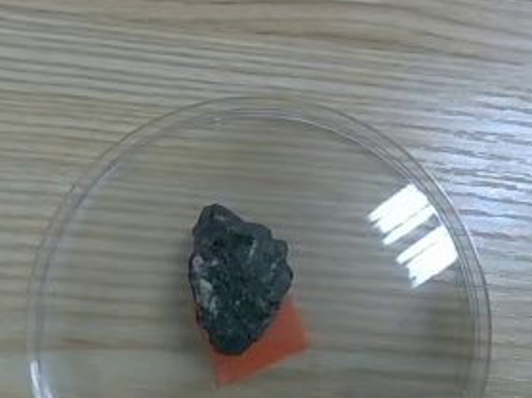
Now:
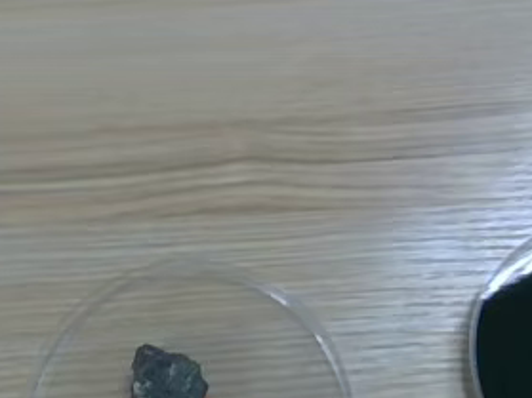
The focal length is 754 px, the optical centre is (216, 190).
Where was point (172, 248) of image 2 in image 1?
[266, 78]
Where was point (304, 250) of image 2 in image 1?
[446, 111]
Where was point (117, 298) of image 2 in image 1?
[182, 133]
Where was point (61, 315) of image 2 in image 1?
[104, 144]
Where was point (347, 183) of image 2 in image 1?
[521, 29]
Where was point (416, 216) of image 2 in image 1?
out of view
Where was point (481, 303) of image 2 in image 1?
out of view
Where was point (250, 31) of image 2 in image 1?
out of view
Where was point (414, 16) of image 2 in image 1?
out of view
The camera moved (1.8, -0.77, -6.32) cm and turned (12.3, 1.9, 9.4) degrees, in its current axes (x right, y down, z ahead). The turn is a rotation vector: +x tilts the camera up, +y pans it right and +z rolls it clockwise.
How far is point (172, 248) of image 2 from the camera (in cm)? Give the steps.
In image 1: (266, 78)
Lens distortion: small
Without the rotation = (266, 78) rotated by (-12.3, -1.9, -9.4) degrees = (235, 236)
Disparity in x = 235 - 172 = 63 px
Pixels from centre = 235 - 216 = 19 px
Depth = (focal length · move right - pixels from centre · move ahead) / disparity = (754 · 1.8 - 19 · (-6.32)) / 63 = (1357.2 - (-120.08)) / 63 = 1477.28 / 63 = 23.4 cm
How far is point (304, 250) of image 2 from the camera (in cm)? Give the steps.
In image 1: (446, 111)
Lens distortion: small
Without the rotation = (446, 111) rotated by (-12.3, -1.9, -9.4) degrees = (415, 239)
Disparity in x = 415 - 304 = 111 px
Pixels from centre = 415 - 216 = 199 px
Depth = (focal length · move right - pixels from centre · move ahead) / disparity = (754 · 1.8 - 199 · (-6.32)) / 111 = (1357.2 - (-1257.68)) / 111 = 2614.88 / 111 = 23.6 cm
